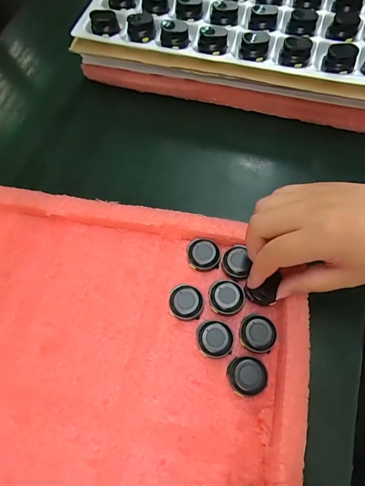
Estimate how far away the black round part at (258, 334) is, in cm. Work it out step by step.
Opposite edges: (257, 314), (258, 353)
Actual size ≈ 3.2 cm
Apparent size = √((258 - 257)² + (353 - 314)²) = 39 px
Focal length ≈ 340 px
Depth = focal length · actual size / apparent size = 340 · 3.2 / 39 = 27.9 cm
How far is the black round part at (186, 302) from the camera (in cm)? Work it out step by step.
Opposite edges: (186, 284), (186, 320)
Actual size ≈ 3.1 cm
Apparent size = 320 - 284 = 36 px
Depth = focal length · actual size / apparent size = 340 · 3.1 / 36 = 29.3 cm
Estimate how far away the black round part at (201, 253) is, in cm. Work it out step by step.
Opposite edges: (187, 255), (220, 255)
Actual size ≈ 3.0 cm
Apparent size = 220 - 187 = 33 px
Depth = focal length · actual size / apparent size = 340 · 3.0 / 33 = 30.9 cm
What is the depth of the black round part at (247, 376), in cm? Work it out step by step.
Opposite edges: (226, 374), (267, 374)
Actual size ≈ 3.2 cm
Apparent size = 267 - 226 = 41 px
Depth = focal length · actual size / apparent size = 340 · 3.2 / 41 = 26.5 cm
